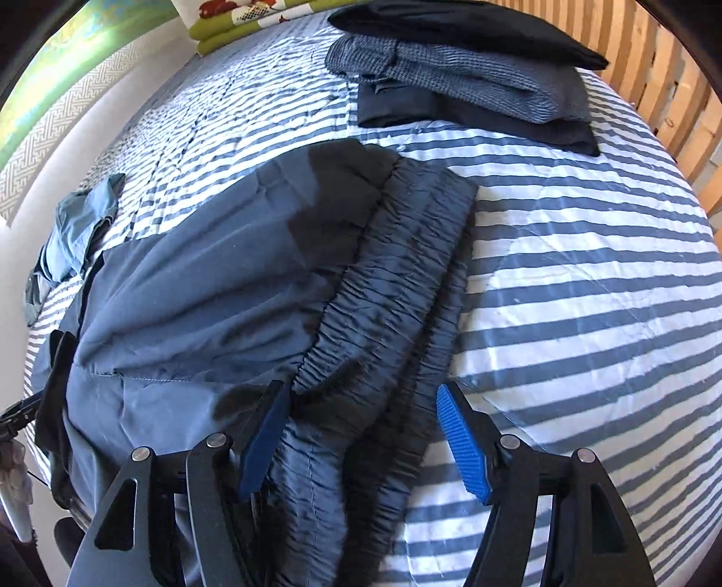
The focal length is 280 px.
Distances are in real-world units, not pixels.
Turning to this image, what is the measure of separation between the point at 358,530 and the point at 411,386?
8.1cm

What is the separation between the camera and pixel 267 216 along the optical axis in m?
0.125

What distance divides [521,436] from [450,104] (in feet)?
0.774

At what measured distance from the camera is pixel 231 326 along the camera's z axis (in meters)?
0.130

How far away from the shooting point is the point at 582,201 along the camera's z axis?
13.9cm

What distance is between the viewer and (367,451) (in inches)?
4.79

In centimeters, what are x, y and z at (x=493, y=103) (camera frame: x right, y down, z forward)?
(9.8, -15.8, 15.0)

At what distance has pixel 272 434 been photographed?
0.085 meters

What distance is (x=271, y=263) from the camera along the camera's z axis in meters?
0.125

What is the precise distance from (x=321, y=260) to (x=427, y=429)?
96 mm

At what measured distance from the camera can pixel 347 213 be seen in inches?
5.38

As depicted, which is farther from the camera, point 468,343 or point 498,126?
point 498,126

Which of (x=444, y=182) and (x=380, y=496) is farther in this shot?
(x=444, y=182)

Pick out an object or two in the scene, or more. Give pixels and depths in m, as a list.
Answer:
- gathered elastic waistband [384, 294]: 0.135 m

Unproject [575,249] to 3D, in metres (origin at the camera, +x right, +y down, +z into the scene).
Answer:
(0.131, -0.039, 0.133)

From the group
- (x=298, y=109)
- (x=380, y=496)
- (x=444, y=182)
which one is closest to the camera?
(x=380, y=496)

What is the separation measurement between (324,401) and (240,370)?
0.048 meters

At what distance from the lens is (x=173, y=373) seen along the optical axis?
139 mm
